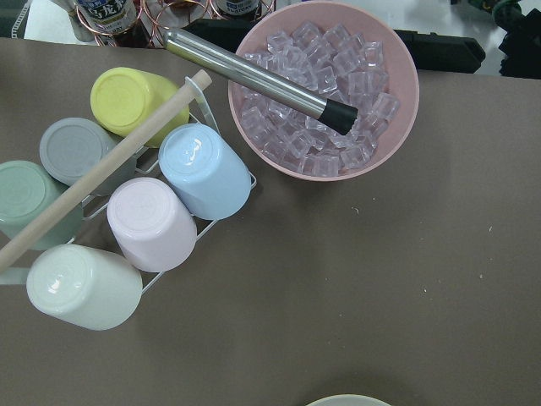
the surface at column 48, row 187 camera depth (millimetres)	329
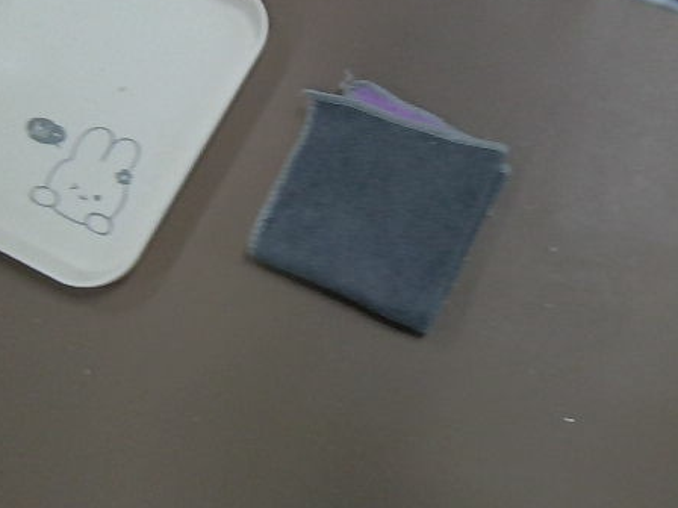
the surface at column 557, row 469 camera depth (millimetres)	356
